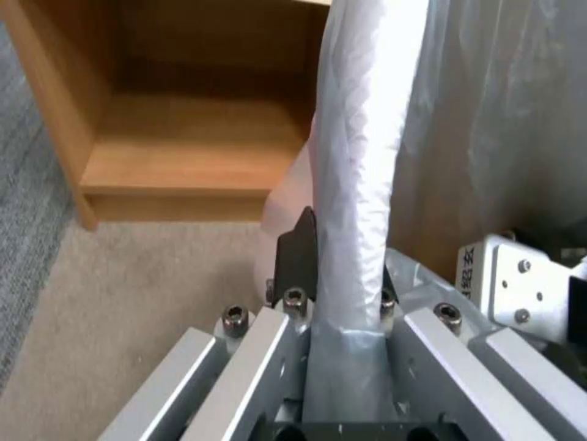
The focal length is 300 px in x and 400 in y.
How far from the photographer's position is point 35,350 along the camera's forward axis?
36.4cm

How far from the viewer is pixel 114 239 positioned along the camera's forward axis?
1.510 ft

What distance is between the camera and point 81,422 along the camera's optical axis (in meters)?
0.332

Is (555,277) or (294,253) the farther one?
(555,277)

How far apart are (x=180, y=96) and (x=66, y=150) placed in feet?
0.744

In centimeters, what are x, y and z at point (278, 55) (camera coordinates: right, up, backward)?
(-3.4, 27.3, -65.7)

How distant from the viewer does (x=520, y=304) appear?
150mm

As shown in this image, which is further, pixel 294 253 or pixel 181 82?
pixel 181 82

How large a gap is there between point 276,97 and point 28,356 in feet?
1.628

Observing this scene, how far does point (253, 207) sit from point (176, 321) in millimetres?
175

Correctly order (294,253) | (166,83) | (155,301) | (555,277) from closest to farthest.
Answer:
(294,253)
(555,277)
(155,301)
(166,83)

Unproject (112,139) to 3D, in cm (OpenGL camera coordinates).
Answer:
(-29.2, 9.8, -47.7)

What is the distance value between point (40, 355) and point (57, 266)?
102 millimetres

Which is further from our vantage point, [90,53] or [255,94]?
[255,94]

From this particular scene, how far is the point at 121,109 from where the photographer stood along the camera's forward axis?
20.47 inches

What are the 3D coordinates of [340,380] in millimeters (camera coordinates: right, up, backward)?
(14, -36, -92)

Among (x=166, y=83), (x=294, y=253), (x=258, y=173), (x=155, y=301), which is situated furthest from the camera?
(x=166, y=83)

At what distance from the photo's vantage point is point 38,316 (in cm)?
38.5

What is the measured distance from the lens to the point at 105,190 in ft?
1.405

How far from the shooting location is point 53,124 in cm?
36.1

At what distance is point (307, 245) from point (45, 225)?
50.7 centimetres

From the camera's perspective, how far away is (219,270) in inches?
18.07

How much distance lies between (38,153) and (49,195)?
0.093 meters
